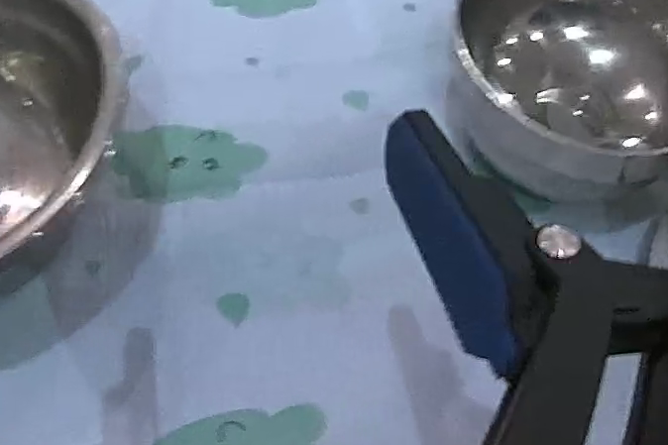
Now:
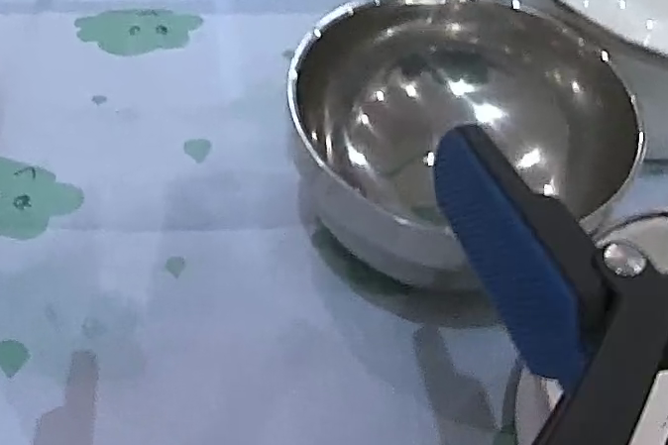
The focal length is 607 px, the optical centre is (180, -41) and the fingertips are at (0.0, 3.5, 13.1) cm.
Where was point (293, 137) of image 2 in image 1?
[452, 81]
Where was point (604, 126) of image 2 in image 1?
out of view
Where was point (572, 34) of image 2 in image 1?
out of view
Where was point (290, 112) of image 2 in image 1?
[459, 61]
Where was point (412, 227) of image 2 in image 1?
[580, 150]
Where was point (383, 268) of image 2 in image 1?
[541, 189]
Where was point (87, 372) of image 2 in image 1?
[309, 311]
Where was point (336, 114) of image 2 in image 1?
[484, 59]
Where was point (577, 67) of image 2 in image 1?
out of view
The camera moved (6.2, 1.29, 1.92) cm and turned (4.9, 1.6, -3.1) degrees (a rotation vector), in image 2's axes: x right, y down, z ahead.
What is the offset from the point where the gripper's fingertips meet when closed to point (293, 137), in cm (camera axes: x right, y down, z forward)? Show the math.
In image 1: (452, 81)
Lens distortion: too large to triangulate
Depth ≈ 24.7 cm
Right of the camera ≈ 4.8 cm
Down from the camera ≈ 7.5 cm
Offset = (right, down, depth) − fingertips = (4.8, 7.5, 24.7) − (0.0, 3.5, 13.1) = (4.8, 4.0, 11.6) cm
Between the fingers? no
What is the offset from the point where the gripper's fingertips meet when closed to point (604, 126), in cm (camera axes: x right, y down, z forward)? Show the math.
In image 1: out of view, so can't triangulate
Depth ≈ 17.0 cm
Right of the camera ≈ 15.0 cm
Down from the camera ≈ 5.9 cm
Offset = (right, down, depth) − fingertips = (15.0, 5.9, 17.0) − (0.0, 3.5, 13.1) = (15.0, 2.4, 3.9) cm
Between the fingers? no
